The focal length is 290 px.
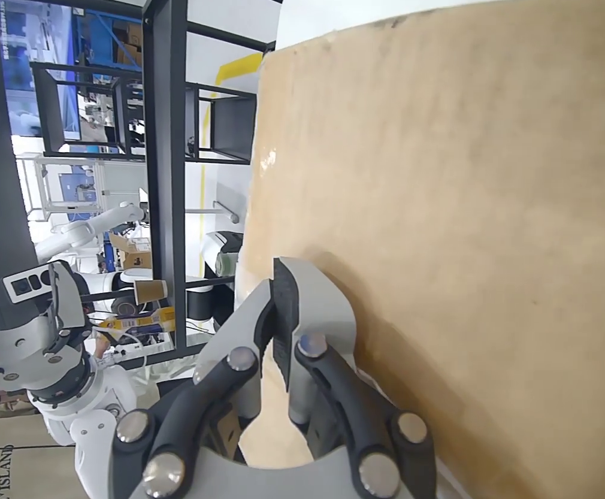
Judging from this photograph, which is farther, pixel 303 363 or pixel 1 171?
pixel 1 171

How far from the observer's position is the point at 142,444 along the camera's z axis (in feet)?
0.200

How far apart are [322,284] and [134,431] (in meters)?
0.063

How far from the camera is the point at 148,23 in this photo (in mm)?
617

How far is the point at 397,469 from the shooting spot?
58 mm

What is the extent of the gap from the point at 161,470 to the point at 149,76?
2.715 ft

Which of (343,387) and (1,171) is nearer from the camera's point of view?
(343,387)

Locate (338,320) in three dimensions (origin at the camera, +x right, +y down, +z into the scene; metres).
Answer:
(0.011, 0.022, 0.088)

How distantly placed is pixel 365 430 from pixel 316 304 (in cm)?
3.6

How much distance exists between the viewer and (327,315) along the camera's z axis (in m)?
0.088

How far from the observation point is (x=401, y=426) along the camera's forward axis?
0.069 meters

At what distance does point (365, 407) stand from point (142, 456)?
52 mm

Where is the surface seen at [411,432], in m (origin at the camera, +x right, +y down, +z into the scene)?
(0.026, 0.044, 0.068)

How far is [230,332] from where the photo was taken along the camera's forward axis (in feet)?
0.304

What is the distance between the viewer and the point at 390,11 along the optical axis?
25.7cm

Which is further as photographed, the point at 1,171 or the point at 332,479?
the point at 1,171

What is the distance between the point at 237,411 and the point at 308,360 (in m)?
0.024

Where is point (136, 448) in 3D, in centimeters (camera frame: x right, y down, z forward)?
(-3.8, 4.5, 6.0)

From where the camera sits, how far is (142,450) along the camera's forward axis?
0.198 feet

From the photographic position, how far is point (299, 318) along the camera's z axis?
0.086m

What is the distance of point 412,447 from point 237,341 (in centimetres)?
5.4
